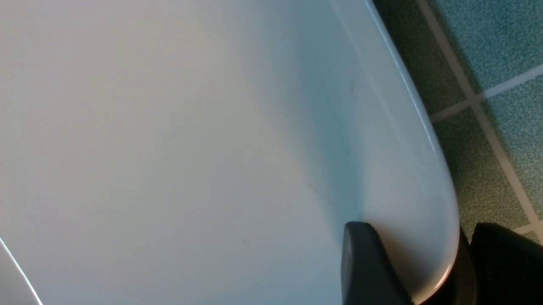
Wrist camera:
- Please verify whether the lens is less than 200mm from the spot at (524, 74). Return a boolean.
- True
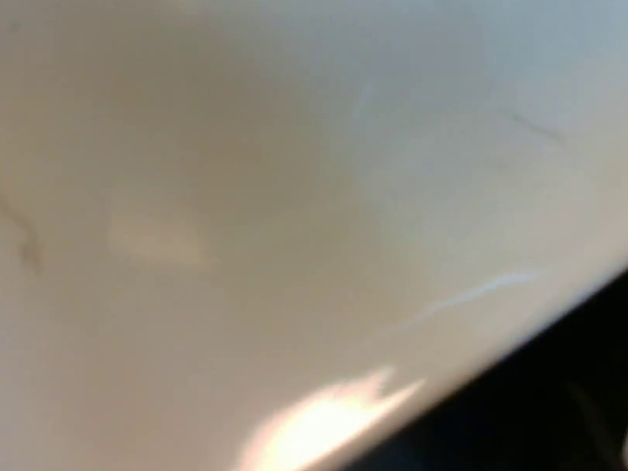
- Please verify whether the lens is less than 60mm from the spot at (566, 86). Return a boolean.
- False
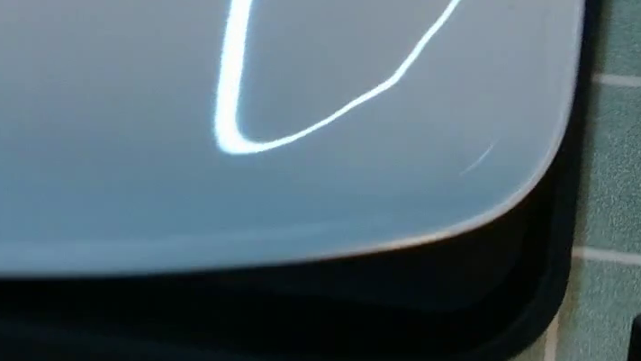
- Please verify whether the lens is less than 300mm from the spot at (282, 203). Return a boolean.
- True
